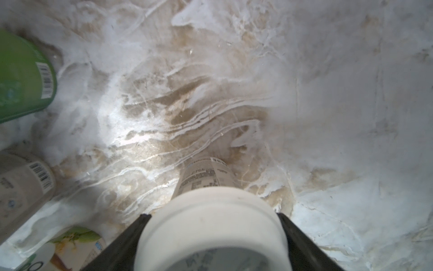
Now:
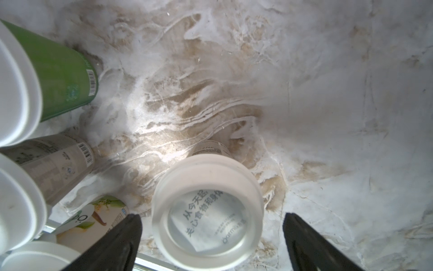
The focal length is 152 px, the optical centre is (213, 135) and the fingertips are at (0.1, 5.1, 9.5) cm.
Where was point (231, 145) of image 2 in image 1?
[232, 154]
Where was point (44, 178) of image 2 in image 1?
out of view
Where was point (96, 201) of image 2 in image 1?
[59, 237]
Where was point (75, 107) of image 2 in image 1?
[22, 114]
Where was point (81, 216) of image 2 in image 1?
[34, 264]
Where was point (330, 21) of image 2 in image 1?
[341, 9]
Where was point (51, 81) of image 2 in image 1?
out of view
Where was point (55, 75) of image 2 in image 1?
out of view
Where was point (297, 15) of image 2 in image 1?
[305, 0]
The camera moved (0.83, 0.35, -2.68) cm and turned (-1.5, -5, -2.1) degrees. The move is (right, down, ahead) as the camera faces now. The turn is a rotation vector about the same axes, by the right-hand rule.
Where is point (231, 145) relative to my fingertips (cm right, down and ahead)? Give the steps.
Same point in image 1: (232, 154)
Lens distortion: small
Without the rotation = (232, 154) rotated by (1.5, 5, 2.1) degrees = (245, 151)
Shift in x = 245 - 231 = 14 px
Pixels from centre = 245 - 213 = 32 px
Depth = (focal length * move right - pixels from centre * move ahead) / shift = (152 * 0.83 - 32 * (-2.68)) / 14 = (126.16 - (-85.76)) / 14 = 211.92 / 14 = 15.1 cm
Right of the camera = (x - centre x) * depth / focal length = (231 - 213) * 15.1 / 152 = 1.8 cm
Down from the camera = (y - centre y) * depth / focal length = (145 - 135) * 15.1 / 152 = 1.0 cm
Offset = (right, down, depth) - fingertips = (1.8, 1.0, 15.1) - (0.1, 5.1, 9.5) = (1.7, -4.1, 5.6) cm
Would closing now pinch that exact spot? no
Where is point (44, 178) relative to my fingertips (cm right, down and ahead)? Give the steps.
Same point in image 1: out of view, so can't triangulate
Depth by eye ~ 10.8 cm
Right of the camera ~ -12.0 cm
Down from the camera ~ 2.9 cm
Offset = (right, down, depth) - fingertips = (-12.0, 2.9, 10.8) - (0.1, 5.1, 9.5) = (-12.1, -2.2, 1.3) cm
Would closing now pinch that exact spot? no
